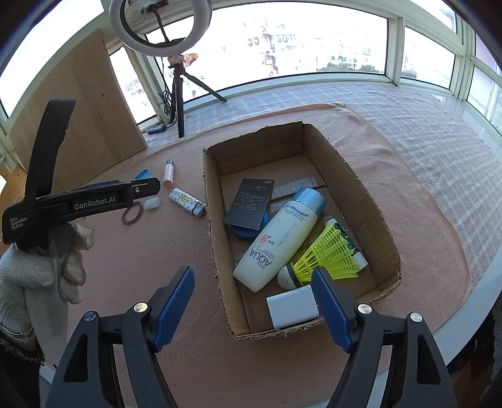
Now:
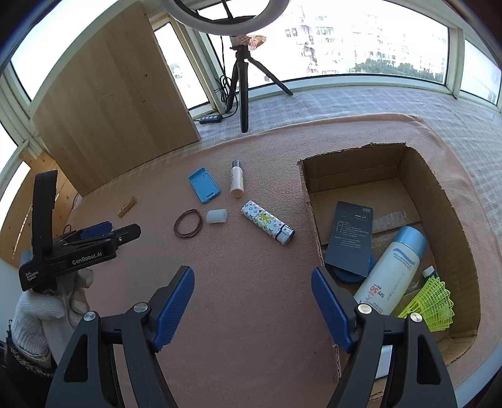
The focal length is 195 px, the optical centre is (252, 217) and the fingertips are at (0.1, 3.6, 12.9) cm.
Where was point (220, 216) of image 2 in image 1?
[153, 203]
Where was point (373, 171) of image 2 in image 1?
[276, 150]
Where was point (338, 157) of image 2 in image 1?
[238, 142]
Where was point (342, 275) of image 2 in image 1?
[239, 232]
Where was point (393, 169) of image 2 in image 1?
[297, 146]
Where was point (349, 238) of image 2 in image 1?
[247, 204]
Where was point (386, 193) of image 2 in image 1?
[290, 166]
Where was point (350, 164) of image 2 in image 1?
[252, 147]
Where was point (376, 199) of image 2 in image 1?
[281, 172]
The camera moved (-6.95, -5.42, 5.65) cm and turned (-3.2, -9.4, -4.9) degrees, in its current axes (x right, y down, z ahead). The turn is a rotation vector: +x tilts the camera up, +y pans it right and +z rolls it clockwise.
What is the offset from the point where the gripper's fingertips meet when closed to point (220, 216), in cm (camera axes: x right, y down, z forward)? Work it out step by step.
Same point in image 1: (153, 203)
Lens distortion: too large to triangulate
Depth by eye ≈ 26.8 cm
Right of the camera = (x − centre x) × depth ÷ focal length = (220 − 252) × 26.8 ÷ 195 = -4.4 cm
Down from the camera = (y − centre y) × depth ÷ focal length = (216 − 217) × 26.8 ÷ 195 = -0.1 cm
Offset = (right, down, depth) − fingertips = (-4.4, -0.1, 26.8) − (0.1, 3.6, 12.9) = (-4.5, -3.7, 13.9) cm
Between the fingers? no
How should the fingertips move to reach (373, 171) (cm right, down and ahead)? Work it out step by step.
Same point in image 1: (276, 150)
Lens distortion: too large to triangulate
Depth by eye ≈ 22.2 cm
Right of the camera ≈ 16.4 cm
Down from the camera ≈ -6.3 cm
Offset = (right, down, depth) − fingertips = (16.4, -6.3, 22.2) − (0.1, 3.6, 12.9) = (16.3, -9.9, 9.3) cm
Between the fingers? no
